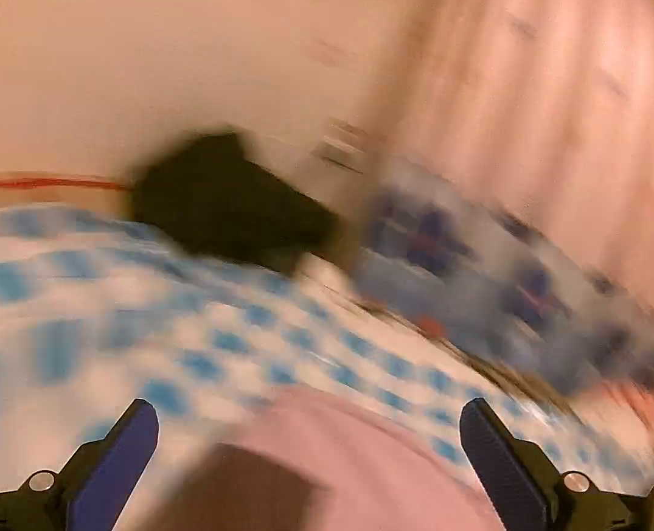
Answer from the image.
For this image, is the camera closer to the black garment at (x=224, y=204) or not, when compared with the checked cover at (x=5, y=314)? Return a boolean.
False

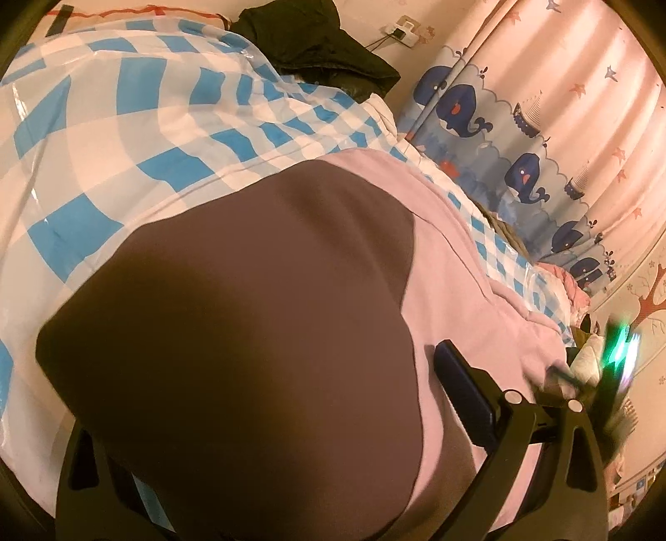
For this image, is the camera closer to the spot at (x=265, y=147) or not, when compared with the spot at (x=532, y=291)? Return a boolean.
True

